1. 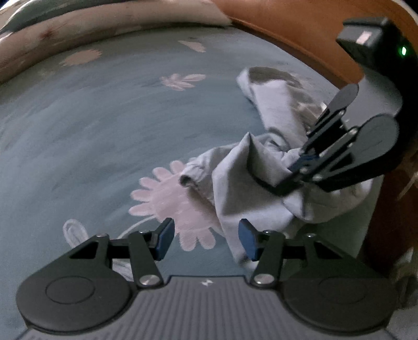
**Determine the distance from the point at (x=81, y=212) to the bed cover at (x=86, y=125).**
around 5.8 inches

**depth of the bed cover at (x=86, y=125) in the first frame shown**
around 9.9 inches

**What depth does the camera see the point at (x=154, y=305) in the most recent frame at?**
around 1.8 inches

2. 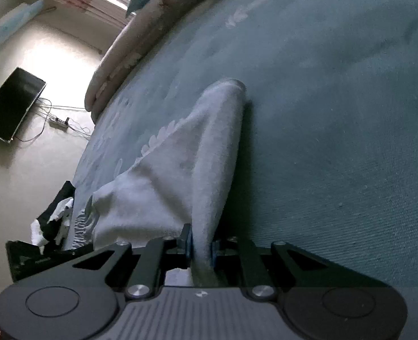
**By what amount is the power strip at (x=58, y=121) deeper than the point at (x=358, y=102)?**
around 58.0 inches

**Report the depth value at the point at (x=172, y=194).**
around 6.8 inches

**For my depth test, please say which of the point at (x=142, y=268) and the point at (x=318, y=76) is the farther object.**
the point at (x=318, y=76)

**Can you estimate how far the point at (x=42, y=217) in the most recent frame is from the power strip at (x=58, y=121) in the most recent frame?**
around 48.1 inches

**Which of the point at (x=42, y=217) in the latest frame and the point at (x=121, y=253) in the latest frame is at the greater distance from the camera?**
the point at (x=42, y=217) in the latest frame

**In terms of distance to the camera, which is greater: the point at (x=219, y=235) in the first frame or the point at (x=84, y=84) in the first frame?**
the point at (x=84, y=84) in the first frame

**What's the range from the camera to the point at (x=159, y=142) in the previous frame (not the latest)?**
around 10.3 inches

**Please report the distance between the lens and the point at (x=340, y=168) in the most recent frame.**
around 3.9 inches

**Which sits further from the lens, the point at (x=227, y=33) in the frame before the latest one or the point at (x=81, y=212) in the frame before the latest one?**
the point at (x=227, y=33) in the frame before the latest one

